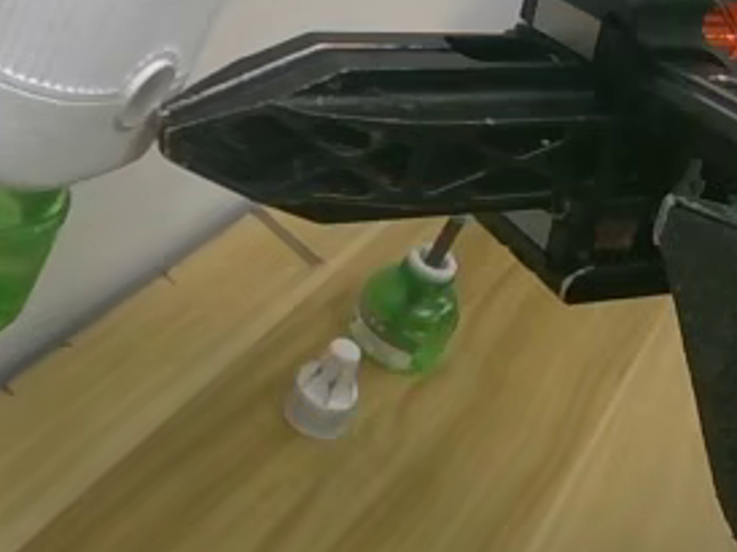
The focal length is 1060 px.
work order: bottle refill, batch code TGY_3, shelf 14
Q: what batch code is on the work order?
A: the batch code is TGY_3.
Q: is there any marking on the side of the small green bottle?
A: yes, there's a pale band or label low on its side.
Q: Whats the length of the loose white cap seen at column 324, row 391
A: 41 mm
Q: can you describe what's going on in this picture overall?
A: a black gripper reaches across the top of the view, with its tip by a big rounded white object at the upper left. below it, a small green bottle with a dark stick in its neck sits next to a pale ribbed cap on a tan surface. part of another green, see-through thing shows at the left edge.
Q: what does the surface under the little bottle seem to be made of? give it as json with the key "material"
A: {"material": "wood or wood-look laminate"}
